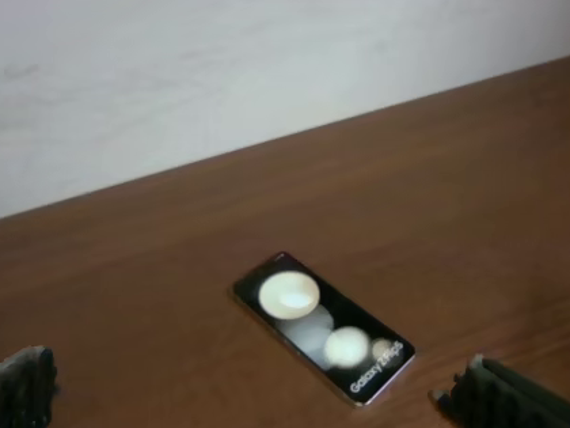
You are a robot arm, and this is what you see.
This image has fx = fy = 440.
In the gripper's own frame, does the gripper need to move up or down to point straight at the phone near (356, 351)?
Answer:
Down
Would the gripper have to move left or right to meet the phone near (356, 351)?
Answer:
Right
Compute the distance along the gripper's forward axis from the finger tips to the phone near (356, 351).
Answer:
20.9 centimeters
